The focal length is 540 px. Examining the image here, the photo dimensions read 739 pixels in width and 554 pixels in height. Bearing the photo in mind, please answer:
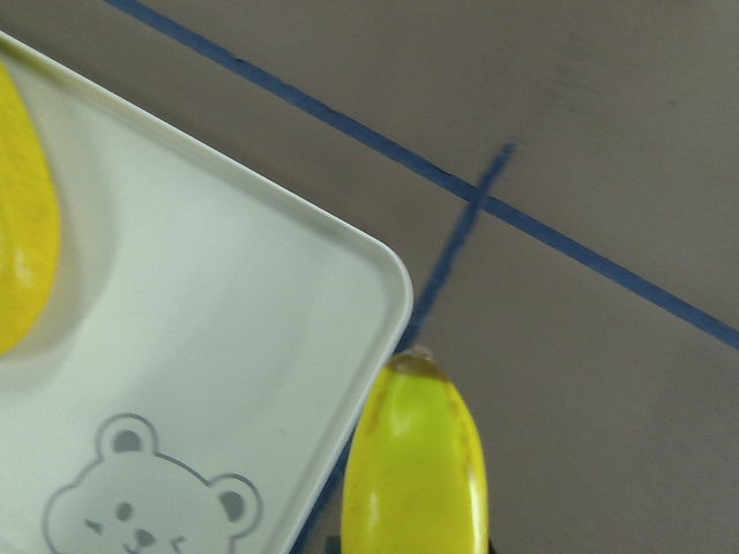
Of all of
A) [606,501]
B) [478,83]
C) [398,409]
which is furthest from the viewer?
[478,83]

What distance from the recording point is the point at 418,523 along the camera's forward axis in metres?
0.142

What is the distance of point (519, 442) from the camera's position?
0.304m

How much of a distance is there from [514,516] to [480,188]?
0.188m

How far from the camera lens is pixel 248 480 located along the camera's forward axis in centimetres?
30.7

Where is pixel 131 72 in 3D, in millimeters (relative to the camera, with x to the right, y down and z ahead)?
(-148, -129, 333)

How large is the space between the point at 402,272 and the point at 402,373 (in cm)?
14.9

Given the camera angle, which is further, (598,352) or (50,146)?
(50,146)

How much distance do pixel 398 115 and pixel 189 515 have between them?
26.3 centimetres

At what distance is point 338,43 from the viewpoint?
1.085ft

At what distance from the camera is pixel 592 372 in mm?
307

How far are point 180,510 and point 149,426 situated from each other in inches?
2.01

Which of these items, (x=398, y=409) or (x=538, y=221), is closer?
(x=398, y=409)

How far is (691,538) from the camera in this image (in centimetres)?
29.6

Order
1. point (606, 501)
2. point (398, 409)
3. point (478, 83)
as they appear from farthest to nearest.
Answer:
1. point (478, 83)
2. point (606, 501)
3. point (398, 409)

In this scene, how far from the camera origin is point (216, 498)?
30.6cm

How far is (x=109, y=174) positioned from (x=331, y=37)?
0.160 m

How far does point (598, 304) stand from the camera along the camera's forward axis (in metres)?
0.310

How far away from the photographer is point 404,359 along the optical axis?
186 mm

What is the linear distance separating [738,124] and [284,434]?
1.061ft

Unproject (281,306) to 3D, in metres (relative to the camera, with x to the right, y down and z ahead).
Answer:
(-0.052, 0.015, 0.315)

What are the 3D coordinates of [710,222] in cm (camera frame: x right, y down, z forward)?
(19.8, -3.4, 31.2)
